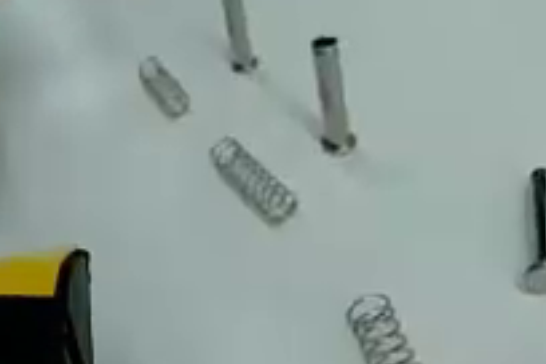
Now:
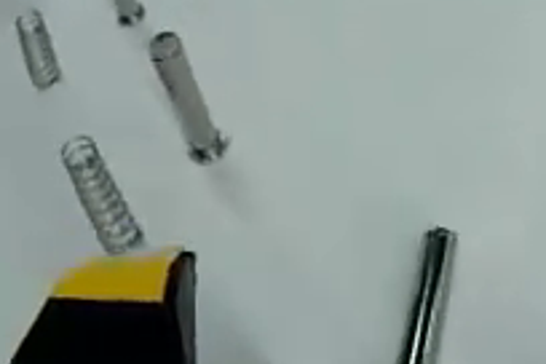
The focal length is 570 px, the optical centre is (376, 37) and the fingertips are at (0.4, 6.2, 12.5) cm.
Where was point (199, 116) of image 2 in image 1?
[340, 114]
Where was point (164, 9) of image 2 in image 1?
[273, 60]
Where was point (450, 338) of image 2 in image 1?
out of view
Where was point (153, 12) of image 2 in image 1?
[264, 62]
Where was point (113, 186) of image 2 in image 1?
[264, 172]
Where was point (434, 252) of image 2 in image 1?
[540, 185]
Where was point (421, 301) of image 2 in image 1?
[539, 213]
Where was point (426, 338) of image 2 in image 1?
out of view
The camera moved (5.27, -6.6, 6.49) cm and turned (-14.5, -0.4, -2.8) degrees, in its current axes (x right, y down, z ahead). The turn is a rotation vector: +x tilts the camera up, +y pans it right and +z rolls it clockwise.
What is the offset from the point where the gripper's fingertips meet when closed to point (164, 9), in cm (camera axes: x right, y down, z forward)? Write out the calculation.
In image 1: (273, 60)
Lens distortion: too large to triangulate
Depth by eye ≈ 30.1 cm
Right of the camera ≈ -11.8 cm
Down from the camera ≈ -1.6 cm
From the fingertips = (right, down, depth) - fingertips = (-11.8, -1.6, 30.1) - (0.4, 6.2, 12.5) = (-12.2, -7.8, 17.6) cm
If I closed now, would that point be between the fingertips? no
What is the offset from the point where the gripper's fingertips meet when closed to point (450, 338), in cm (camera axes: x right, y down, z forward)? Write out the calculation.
In image 1: out of view, so can't triangulate
Depth by eye ≈ 16.1 cm
Right of the camera ≈ 2.4 cm
Down from the camera ≈ 9.5 cm
From the fingertips = (right, down, depth) - fingertips = (2.4, 9.5, 16.1) - (0.4, 6.2, 12.5) = (2.0, 3.3, 3.6) cm
If I closed now, would that point be between the fingertips? no
